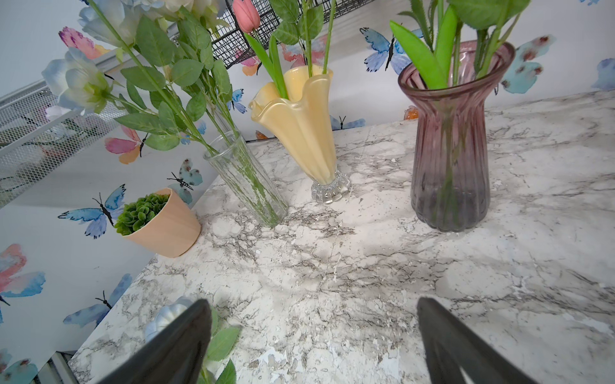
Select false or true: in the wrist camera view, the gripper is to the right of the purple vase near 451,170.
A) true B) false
B
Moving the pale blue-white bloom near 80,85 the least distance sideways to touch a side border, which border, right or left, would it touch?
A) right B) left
B
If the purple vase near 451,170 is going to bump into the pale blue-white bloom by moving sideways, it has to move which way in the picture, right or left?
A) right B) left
B
